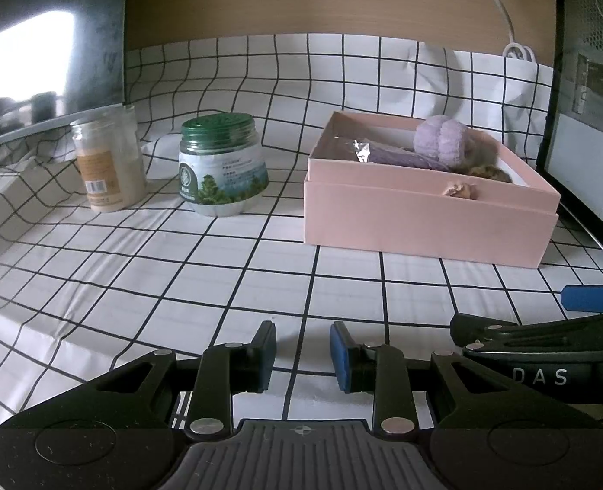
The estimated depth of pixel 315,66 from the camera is 40 centimeters.
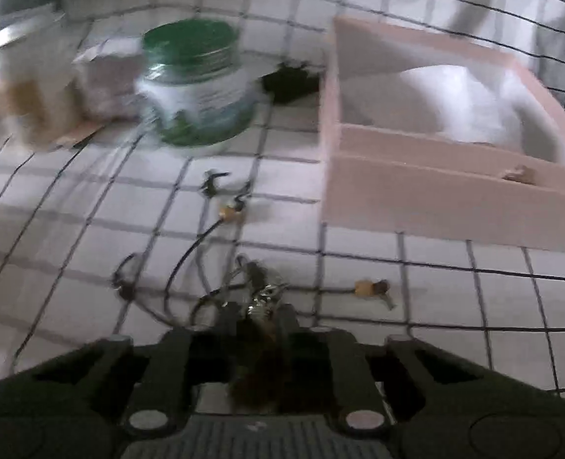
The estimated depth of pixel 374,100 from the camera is 30 centimeters.
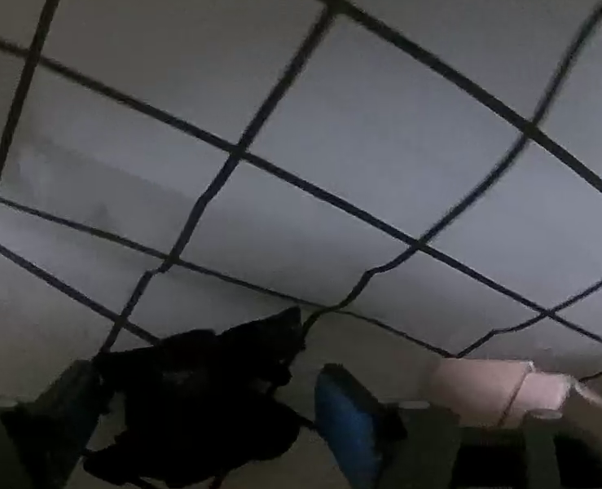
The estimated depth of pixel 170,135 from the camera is 12 centimeters.
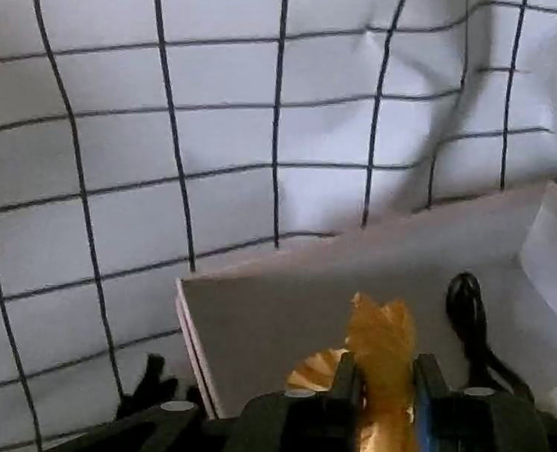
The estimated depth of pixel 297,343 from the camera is 26 centimeters.
